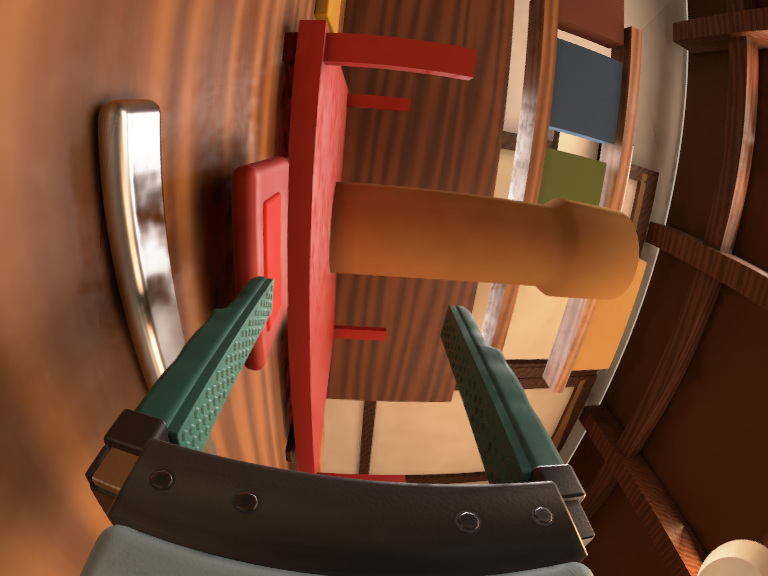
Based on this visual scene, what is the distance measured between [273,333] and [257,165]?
11.0 centimetres

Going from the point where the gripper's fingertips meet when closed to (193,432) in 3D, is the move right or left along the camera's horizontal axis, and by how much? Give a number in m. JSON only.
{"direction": "left", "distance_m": 0.035}

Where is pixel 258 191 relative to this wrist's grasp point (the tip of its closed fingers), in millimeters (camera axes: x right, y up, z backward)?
(-51, 57, -1)

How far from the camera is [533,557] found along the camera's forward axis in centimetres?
4.5

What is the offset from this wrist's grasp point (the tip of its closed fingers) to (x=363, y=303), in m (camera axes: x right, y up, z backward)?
(-0.054, -0.040, -0.981)

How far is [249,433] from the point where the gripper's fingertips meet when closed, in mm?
197

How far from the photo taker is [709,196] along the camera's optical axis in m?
1.34

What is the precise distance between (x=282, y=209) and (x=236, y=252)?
0.07 m

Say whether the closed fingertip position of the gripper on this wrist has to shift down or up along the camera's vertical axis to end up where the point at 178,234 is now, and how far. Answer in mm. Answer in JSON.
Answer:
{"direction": "up", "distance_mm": 34}

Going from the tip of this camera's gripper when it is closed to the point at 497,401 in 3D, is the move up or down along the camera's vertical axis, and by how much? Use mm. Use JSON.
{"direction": "down", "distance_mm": 25}

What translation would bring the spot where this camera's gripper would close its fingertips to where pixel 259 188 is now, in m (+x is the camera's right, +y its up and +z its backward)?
(-0.051, 0.059, -0.002)

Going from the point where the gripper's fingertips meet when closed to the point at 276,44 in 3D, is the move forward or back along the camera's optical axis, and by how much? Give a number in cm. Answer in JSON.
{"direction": "forward", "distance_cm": 9.2}

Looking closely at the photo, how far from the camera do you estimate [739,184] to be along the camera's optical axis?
1047 millimetres

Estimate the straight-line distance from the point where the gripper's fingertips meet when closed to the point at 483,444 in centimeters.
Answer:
8.7

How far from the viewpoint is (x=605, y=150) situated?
3.501 ft

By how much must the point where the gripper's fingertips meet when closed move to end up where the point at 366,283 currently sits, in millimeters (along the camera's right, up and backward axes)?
(-43, 23, -954)

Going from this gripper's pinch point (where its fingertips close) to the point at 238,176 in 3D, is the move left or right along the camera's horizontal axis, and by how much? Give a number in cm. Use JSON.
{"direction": "left", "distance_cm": 5.8}

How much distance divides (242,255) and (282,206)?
0.07 m

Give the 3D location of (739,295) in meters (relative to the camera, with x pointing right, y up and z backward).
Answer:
(1.717, -0.036, -1.155)

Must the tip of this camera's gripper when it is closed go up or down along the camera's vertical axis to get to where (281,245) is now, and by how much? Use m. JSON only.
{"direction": "up", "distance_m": 0.038}
